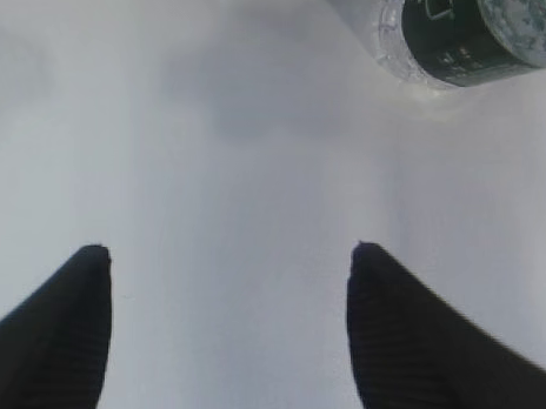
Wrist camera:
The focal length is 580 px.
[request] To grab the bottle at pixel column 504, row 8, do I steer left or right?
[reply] right
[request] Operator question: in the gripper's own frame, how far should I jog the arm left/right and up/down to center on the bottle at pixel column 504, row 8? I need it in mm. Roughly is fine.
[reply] right: 90 mm; up: 43 mm
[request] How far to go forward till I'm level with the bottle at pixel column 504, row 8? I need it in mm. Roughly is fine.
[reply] 92 mm
